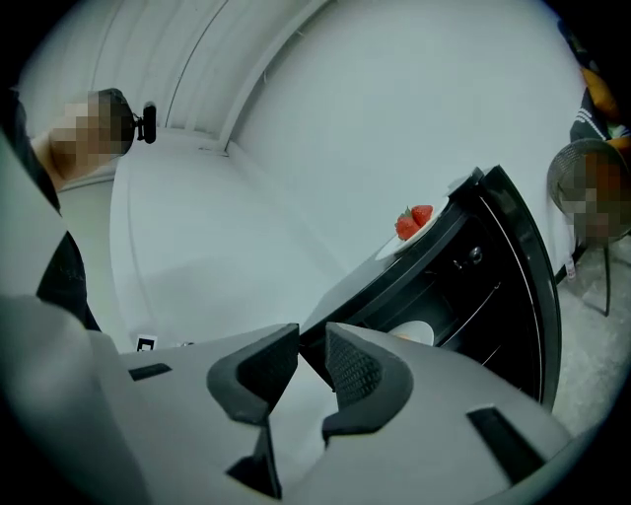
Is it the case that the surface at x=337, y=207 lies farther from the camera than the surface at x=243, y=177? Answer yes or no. no
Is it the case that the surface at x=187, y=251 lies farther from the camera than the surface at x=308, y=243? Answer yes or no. no
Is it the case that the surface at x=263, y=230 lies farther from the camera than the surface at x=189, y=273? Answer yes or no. yes
